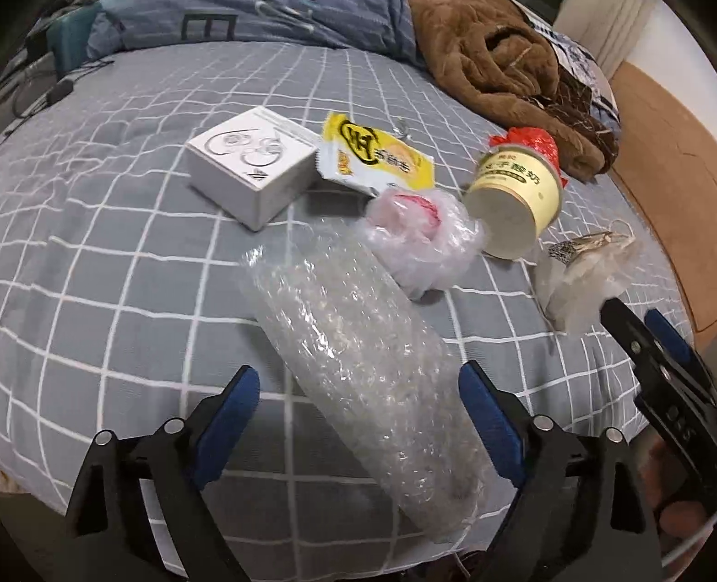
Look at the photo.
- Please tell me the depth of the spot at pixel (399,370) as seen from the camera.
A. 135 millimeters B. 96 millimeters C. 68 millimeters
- B.
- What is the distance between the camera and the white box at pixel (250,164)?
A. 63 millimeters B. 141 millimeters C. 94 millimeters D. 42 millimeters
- B.
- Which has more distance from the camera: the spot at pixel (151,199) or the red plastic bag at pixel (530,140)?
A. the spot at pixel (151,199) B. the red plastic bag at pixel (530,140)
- B.
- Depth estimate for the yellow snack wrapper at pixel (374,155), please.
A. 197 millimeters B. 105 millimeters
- A.
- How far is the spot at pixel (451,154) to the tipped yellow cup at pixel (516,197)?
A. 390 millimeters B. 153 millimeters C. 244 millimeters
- B.
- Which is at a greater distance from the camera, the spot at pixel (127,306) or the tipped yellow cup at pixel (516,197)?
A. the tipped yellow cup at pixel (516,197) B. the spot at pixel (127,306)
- A.
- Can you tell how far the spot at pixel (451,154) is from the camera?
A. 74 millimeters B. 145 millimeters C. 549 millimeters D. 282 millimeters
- D.
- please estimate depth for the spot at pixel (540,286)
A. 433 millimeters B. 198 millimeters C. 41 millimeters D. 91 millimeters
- B.
